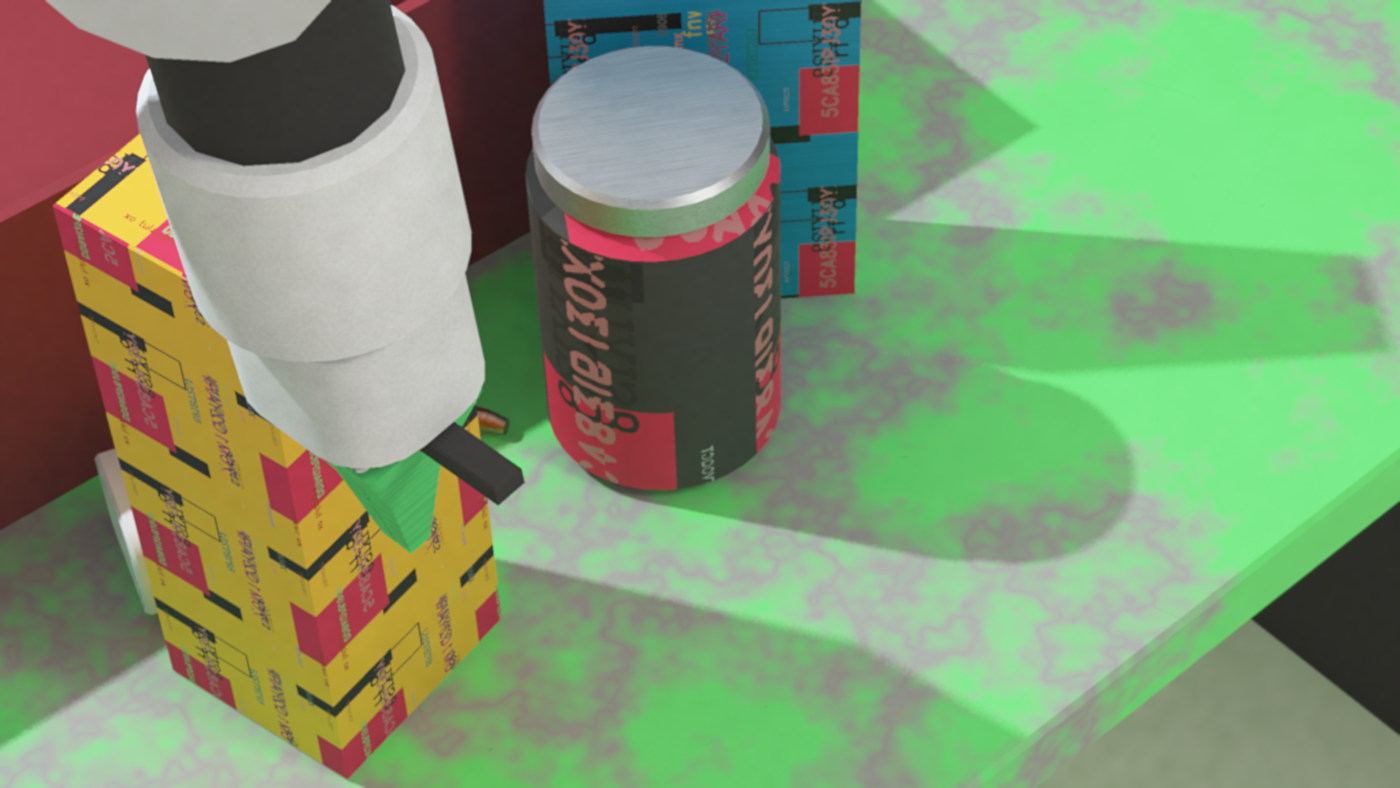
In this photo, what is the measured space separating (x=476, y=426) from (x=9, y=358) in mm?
156

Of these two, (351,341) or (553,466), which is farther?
(553,466)

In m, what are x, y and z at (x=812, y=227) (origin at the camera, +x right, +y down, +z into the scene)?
(0.037, -0.055, 0.979)

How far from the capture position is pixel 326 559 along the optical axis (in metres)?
0.810

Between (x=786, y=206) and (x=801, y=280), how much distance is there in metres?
0.035

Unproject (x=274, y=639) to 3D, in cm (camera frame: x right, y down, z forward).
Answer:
(-12.0, 6.9, 84.6)

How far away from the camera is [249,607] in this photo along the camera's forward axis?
33.16 inches

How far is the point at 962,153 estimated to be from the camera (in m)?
1.049

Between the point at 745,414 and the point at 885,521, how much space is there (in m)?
0.056

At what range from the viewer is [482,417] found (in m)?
0.961

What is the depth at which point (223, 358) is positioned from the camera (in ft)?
2.477

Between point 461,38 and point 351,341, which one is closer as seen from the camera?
point 351,341

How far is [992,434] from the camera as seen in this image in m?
0.962

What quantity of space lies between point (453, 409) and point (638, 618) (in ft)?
0.874

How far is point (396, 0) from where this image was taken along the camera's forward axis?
43.57 inches

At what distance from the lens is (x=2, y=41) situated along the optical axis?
3.597 ft

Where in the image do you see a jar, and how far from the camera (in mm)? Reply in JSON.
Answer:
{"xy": [657, 266], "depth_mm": 867}

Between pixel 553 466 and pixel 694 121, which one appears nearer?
pixel 694 121
